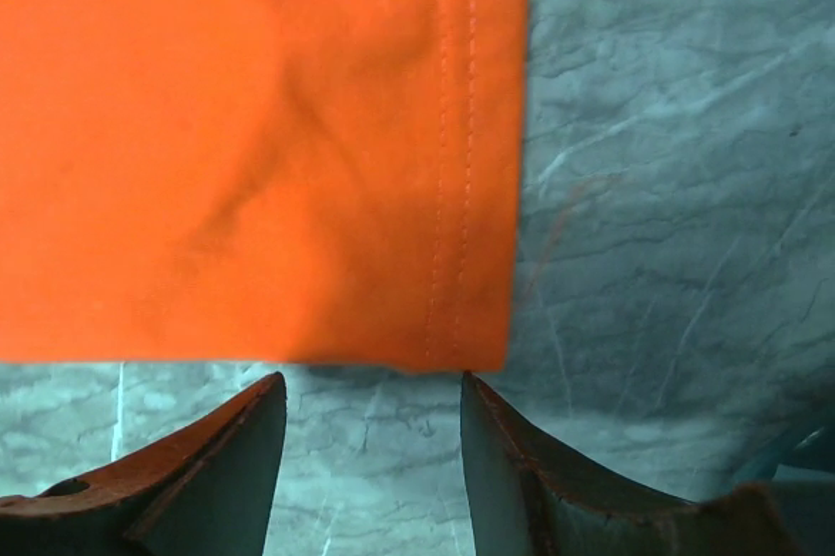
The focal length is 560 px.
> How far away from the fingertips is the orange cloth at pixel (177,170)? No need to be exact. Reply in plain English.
Right now, the orange cloth is 7cm from the gripper tips.
